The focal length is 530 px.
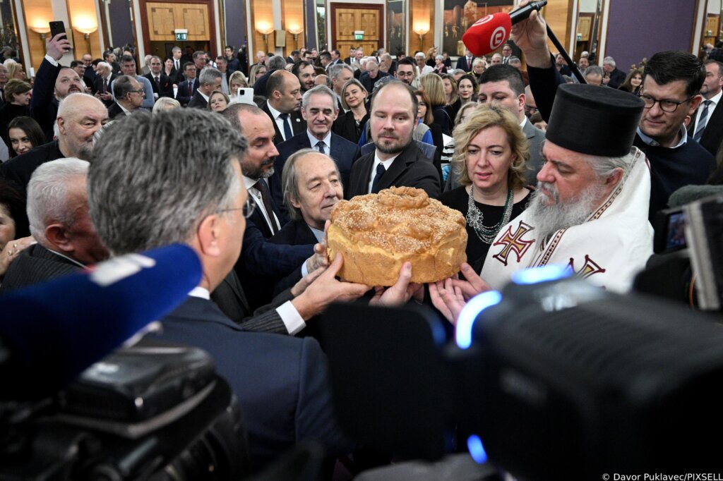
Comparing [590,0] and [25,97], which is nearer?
[25,97]

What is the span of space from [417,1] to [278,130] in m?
17.0

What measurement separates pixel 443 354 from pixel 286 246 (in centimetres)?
181

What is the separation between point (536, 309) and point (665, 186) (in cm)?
263

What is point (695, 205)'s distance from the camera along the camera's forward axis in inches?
26.1

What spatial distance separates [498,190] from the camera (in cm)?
274

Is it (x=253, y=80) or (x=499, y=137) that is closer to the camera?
(x=499, y=137)

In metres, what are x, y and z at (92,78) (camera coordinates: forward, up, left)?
(10.70, 3.25, 5.41)

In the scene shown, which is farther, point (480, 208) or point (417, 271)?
point (480, 208)

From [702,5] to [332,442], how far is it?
50.2 feet

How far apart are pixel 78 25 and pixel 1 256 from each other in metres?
16.4

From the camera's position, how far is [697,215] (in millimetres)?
659

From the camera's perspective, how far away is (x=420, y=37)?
20.8m

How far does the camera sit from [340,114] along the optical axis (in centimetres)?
665

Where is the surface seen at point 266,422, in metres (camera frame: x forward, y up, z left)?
(1.12, -0.38, 0.20)

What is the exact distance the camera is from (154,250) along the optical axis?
63 cm

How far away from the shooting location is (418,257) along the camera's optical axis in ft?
5.98

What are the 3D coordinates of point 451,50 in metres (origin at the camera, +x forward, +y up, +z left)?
(20.80, 7.43, -3.51)

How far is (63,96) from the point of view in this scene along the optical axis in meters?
6.59

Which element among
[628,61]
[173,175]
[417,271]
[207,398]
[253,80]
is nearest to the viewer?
[207,398]

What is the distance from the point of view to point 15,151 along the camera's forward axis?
4.54m

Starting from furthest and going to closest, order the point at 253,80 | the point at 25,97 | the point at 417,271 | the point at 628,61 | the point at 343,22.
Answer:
the point at 343,22 > the point at 628,61 > the point at 253,80 > the point at 25,97 > the point at 417,271

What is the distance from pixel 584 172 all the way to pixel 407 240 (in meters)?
0.67
